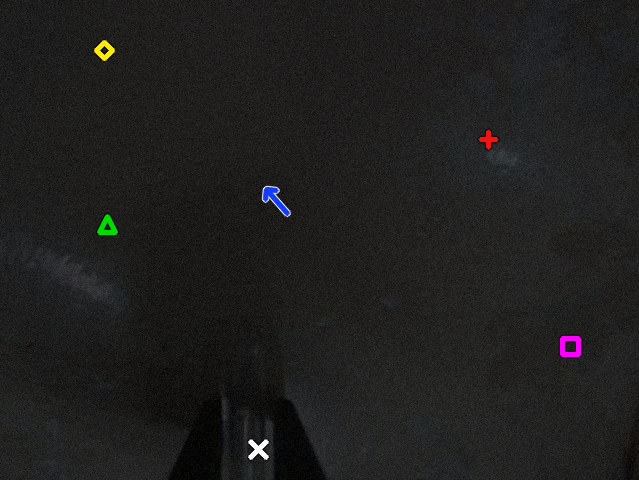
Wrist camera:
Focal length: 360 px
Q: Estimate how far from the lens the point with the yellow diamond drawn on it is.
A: 2.5 in
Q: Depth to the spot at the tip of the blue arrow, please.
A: 3.2 in
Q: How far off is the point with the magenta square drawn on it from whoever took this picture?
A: 4.7 in
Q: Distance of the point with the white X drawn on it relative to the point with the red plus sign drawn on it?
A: 3.7 in
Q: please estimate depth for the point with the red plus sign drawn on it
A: 3.7 in
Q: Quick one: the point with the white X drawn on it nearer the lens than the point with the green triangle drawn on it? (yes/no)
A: No
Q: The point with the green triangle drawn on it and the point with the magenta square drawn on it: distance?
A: 5.1 in
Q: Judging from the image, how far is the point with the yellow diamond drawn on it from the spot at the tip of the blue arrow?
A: 1.7 in
